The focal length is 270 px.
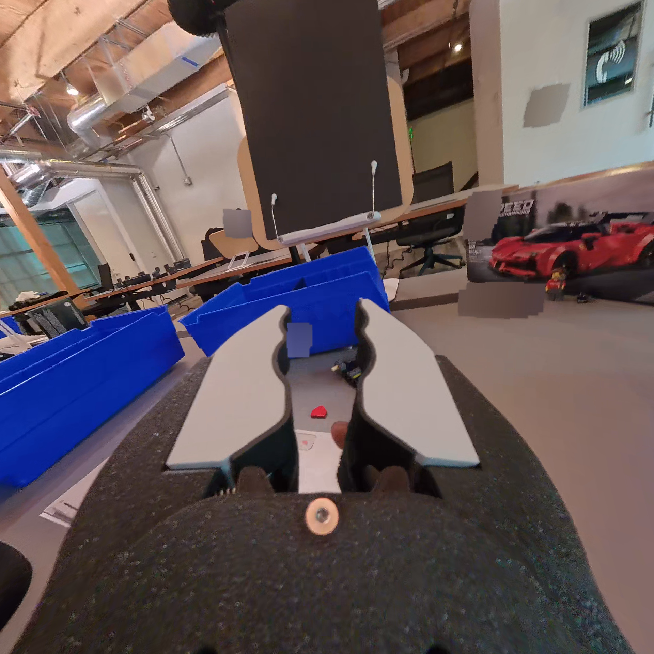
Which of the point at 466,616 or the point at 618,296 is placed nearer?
the point at 466,616

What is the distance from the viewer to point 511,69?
3291mm

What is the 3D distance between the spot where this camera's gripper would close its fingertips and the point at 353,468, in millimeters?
138

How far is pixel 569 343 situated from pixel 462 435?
1.012ft

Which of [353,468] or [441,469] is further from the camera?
[353,468]

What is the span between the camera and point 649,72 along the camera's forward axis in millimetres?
2980

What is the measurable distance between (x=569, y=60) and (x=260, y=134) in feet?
15.31

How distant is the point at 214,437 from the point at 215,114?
5883 mm

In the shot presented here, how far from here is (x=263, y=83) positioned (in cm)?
53.1

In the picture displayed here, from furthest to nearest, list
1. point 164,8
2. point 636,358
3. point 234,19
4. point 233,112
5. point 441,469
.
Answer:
point 233,112
point 164,8
point 234,19
point 636,358
point 441,469

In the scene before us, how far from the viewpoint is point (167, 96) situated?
14.559ft

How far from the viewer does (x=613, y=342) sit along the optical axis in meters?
0.27

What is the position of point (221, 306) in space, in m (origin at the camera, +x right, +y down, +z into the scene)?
(-0.194, -0.038, 0.507)

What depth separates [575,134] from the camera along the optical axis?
3348 millimetres

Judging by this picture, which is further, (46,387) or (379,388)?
(46,387)

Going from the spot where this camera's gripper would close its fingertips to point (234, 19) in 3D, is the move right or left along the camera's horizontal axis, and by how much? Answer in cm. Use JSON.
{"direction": "left", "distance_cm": 17.8}

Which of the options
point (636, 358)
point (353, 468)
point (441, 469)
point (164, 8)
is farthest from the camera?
point (164, 8)

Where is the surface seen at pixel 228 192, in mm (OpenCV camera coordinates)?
(-1791, -2426, 4966)

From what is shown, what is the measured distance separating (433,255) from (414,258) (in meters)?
1.11

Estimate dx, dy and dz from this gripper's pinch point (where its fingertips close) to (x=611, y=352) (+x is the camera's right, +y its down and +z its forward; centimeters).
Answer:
(26.7, 3.4, 11.2)

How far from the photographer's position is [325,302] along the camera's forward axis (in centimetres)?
35.8

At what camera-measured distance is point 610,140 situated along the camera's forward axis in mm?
3280

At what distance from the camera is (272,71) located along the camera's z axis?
1.709 ft

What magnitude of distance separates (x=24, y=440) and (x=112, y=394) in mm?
99

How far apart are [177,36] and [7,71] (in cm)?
220.2

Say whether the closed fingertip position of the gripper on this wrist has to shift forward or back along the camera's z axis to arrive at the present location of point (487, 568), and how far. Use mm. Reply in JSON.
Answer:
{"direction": "back", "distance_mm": 100}

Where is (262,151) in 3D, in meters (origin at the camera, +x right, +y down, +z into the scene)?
(-0.131, -0.357, 0.558)
